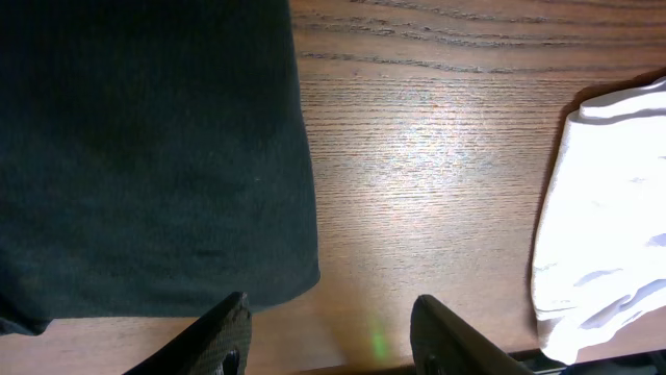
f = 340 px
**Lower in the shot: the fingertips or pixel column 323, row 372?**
In the shot, pixel column 323, row 372 appears lower than the fingertips.

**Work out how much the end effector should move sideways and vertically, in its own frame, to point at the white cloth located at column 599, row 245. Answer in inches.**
The gripper should go 6.8 in to the right and 2.0 in down.

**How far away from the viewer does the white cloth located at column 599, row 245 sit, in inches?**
I'd estimate 8.4 in.

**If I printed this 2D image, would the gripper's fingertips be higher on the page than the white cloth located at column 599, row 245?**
No.

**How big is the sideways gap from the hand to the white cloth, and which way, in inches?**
Probably 6.8 in to the right.

